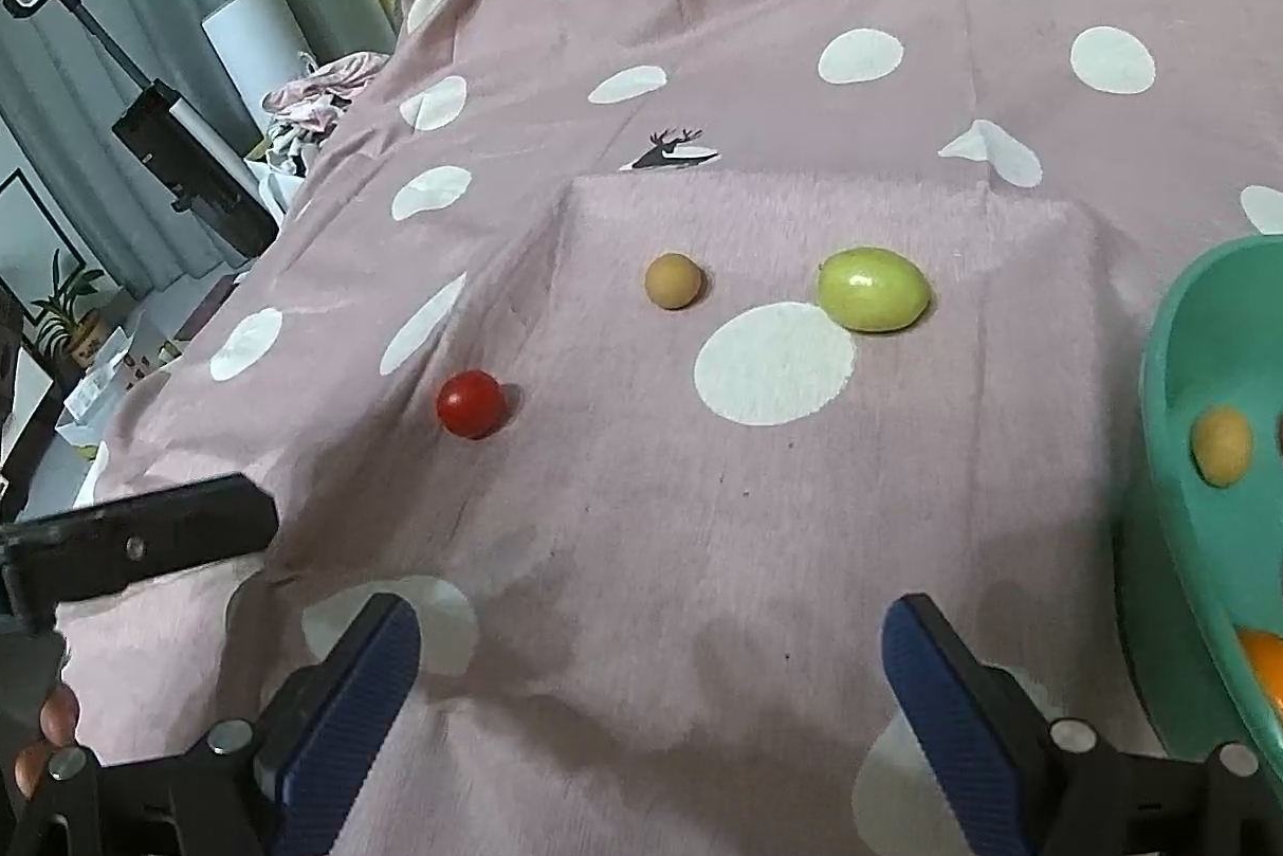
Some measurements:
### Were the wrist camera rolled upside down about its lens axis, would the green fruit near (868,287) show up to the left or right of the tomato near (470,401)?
left

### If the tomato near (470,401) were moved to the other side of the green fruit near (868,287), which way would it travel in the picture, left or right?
right

